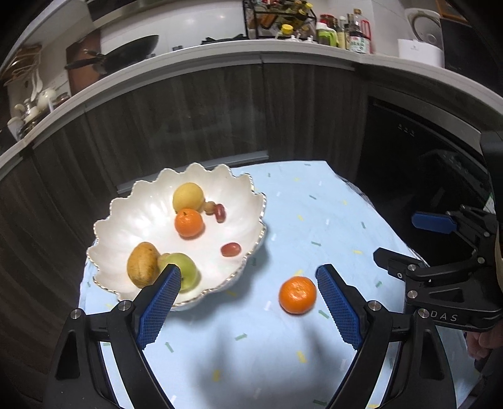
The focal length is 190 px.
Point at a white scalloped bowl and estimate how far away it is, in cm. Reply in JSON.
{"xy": [144, 216], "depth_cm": 33.1}
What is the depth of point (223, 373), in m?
0.156
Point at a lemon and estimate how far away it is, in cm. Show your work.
Location: (189, 196)
Edges: (172, 198), (204, 195)
Size in the image = sqrt((204 - 172)^2 + (198 - 195)^2) = 32 px
Real size: about 5.5 cm
Distance = focal length * real size / size in the image = 190 * 5.5 / 32 = 32.7 cm
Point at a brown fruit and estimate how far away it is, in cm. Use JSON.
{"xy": [144, 271], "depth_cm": 22.3}
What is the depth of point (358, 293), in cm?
7.8
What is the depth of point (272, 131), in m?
0.608
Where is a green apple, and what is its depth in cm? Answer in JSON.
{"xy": [189, 271], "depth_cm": 22.1}
